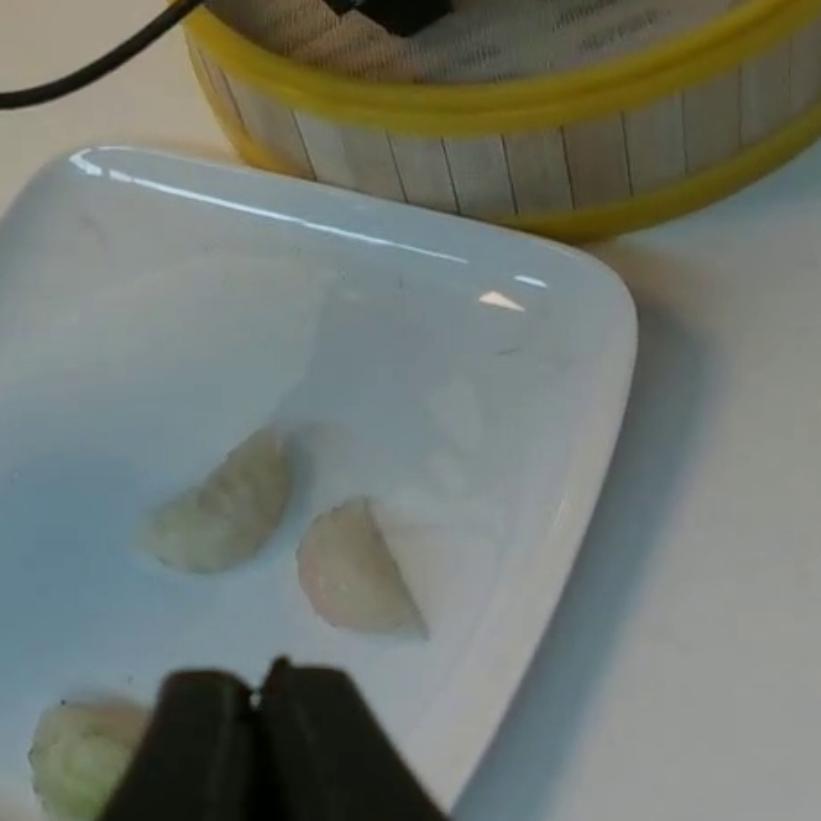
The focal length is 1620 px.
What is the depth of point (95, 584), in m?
0.507
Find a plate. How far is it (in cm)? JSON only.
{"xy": [192, 301], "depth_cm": 55.5}
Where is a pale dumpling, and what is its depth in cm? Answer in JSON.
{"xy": [208, 530], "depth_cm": 49.1}
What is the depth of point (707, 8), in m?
0.531
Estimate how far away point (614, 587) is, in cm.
46.4
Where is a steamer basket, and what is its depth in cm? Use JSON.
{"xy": [582, 154], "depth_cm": 49.7}
